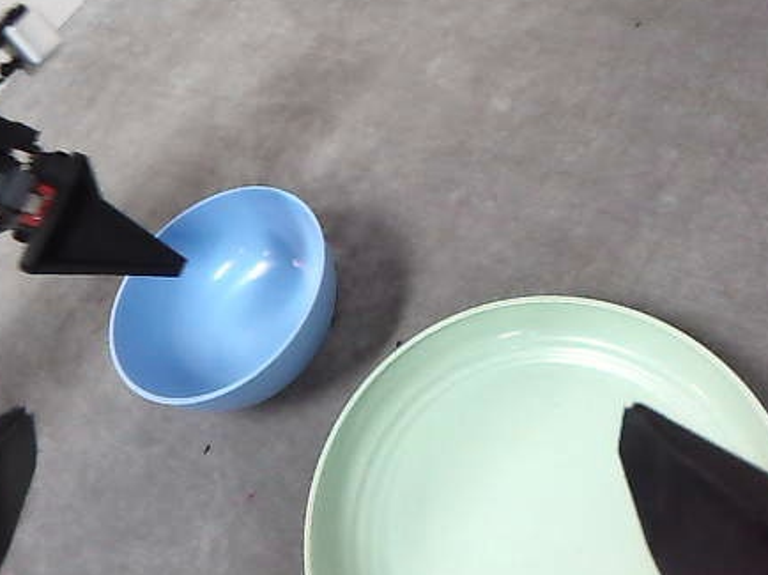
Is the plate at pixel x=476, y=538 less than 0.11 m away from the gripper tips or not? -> No.
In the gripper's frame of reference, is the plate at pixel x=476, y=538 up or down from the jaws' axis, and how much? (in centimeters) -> 17.2 down
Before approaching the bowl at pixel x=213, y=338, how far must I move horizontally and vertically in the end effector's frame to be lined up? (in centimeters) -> 6.6 to the left, then 14.9 down
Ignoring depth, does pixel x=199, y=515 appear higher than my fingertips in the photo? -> No.
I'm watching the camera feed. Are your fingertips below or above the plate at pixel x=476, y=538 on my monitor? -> Above.
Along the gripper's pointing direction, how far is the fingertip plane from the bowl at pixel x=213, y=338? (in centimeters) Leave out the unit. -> 30.6
